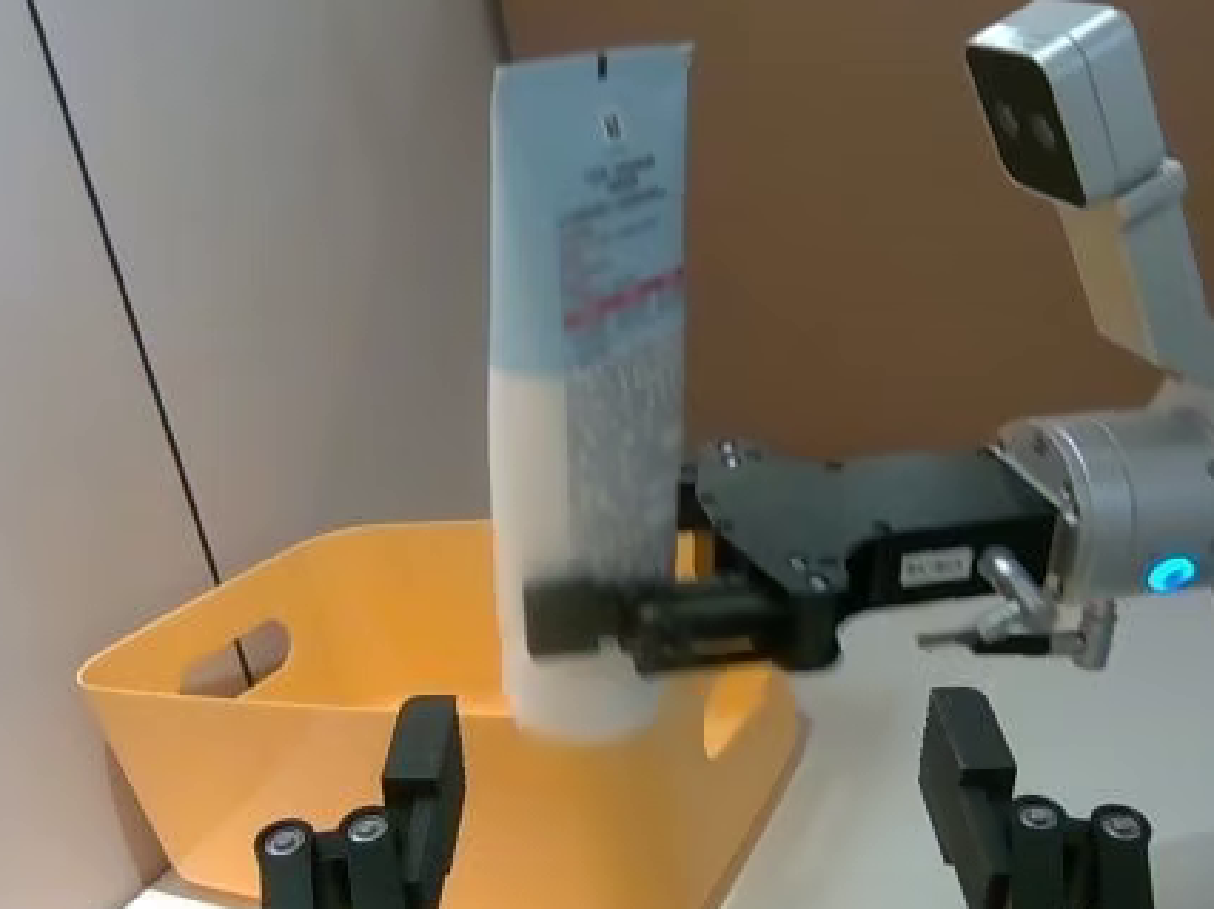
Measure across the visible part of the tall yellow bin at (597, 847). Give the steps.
Real span: about 32.2 cm
Edges: (95, 657), (778, 788)
Apparent span = sqrt((778 - 95)^2 + (788 - 657)^2) = 695 px
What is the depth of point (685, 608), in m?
0.277
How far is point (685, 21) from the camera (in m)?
0.826
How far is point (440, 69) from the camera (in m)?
0.834
